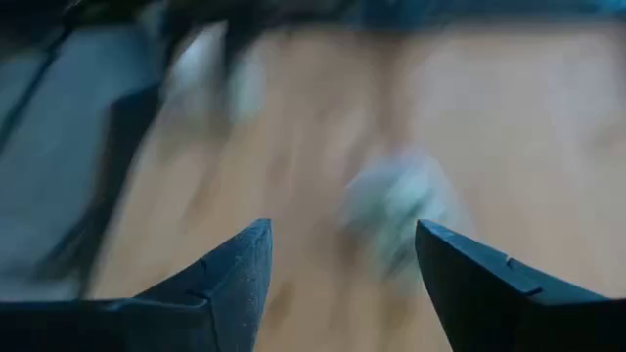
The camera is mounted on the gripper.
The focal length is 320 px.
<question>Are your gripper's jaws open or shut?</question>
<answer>They are open.</answer>
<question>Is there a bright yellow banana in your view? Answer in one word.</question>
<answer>No</answer>
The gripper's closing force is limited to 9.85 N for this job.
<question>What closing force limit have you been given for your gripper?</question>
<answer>My gripper's closing force is limited to 9.85 N.</answer>
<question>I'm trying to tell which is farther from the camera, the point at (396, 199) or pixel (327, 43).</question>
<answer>pixel (327, 43)</answer>
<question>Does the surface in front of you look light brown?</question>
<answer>Yes, it does.</answer>
